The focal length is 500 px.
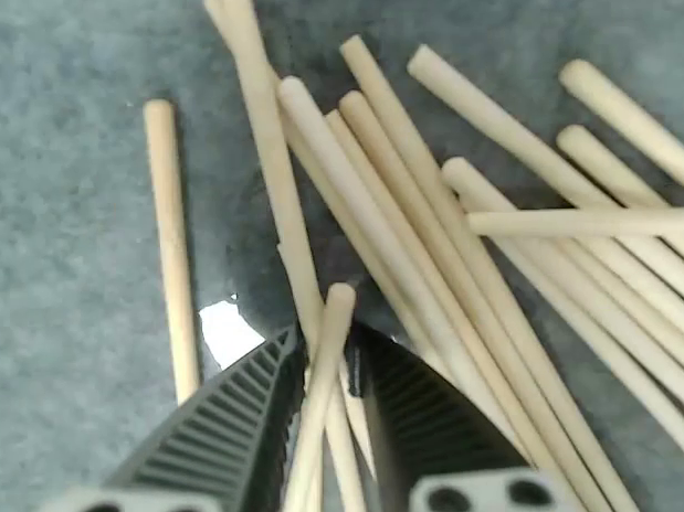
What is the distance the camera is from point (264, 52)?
10.1cm

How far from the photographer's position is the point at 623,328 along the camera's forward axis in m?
0.11

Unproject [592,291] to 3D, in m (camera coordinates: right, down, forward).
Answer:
(0.056, 0.008, 0.111)

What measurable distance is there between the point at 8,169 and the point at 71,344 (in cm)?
4.4

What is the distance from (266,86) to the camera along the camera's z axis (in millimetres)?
96

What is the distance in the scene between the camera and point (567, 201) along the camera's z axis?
11.2cm

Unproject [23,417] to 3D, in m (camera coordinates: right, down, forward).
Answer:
(-0.084, 0.043, 0.133)

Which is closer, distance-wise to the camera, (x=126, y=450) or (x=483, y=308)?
(x=483, y=308)

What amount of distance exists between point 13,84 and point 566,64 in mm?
113

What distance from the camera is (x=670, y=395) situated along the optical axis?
0.13 metres

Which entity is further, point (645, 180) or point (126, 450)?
point (126, 450)

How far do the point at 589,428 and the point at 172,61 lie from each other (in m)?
0.14

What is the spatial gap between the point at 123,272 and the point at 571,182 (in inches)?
4.02

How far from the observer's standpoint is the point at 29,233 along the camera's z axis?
11.4cm

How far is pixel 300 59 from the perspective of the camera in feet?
0.33

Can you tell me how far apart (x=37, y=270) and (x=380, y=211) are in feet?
0.27

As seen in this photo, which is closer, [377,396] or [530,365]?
[377,396]

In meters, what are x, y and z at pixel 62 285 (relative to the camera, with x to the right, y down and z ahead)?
(-0.066, 0.007, 0.119)

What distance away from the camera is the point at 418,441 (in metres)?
0.09

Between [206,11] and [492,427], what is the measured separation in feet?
0.31

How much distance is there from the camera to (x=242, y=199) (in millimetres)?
112
